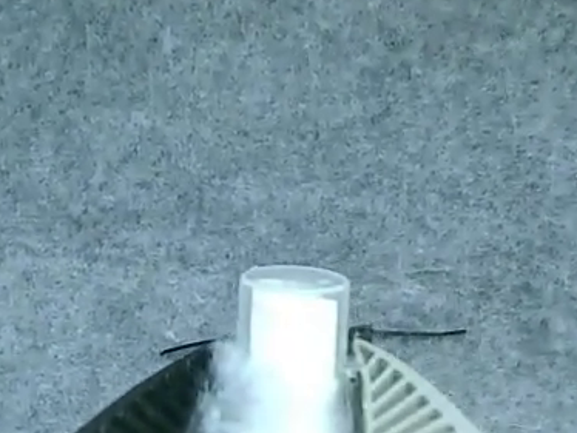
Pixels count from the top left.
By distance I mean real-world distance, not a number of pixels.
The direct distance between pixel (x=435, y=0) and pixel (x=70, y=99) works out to 135 millimetres.
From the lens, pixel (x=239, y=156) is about 252 millimetres away.
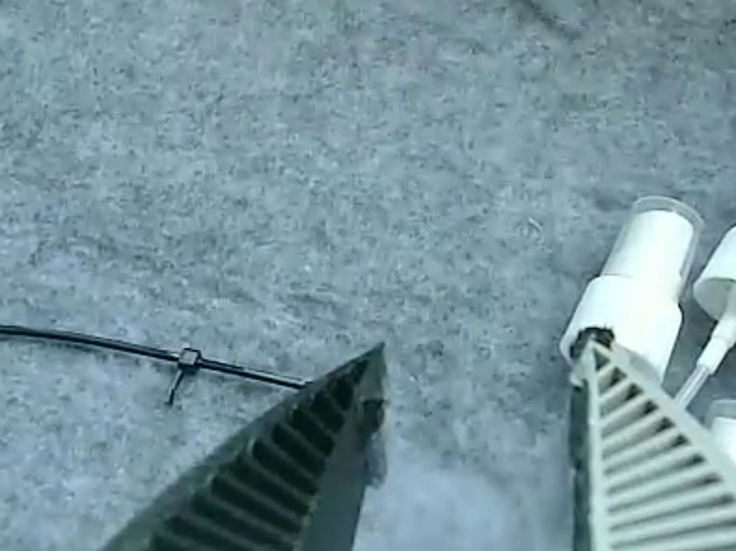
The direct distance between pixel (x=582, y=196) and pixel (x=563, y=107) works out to 26 millimetres.
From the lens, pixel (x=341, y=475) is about 118 millimetres away.
